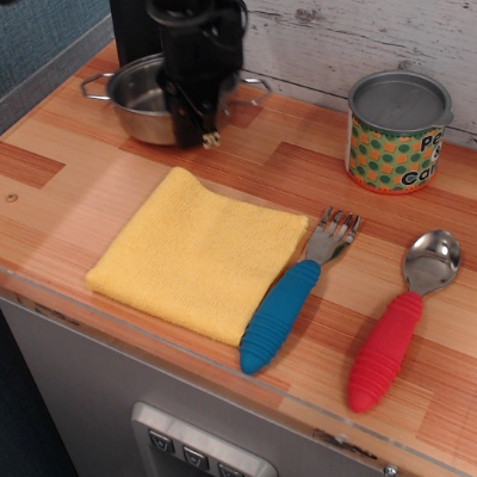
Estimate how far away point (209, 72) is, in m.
0.47
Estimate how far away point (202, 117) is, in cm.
46.8
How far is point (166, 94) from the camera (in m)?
0.50
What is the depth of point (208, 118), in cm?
45.3
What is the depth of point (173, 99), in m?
0.48
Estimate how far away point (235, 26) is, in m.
0.45
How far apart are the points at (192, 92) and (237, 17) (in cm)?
5.4
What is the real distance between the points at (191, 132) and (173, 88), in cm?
3.2
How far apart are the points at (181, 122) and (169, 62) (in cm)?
4.0
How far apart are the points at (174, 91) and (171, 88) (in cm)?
0.6
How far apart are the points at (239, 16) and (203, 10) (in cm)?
2.3
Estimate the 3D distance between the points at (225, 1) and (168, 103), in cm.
9.0
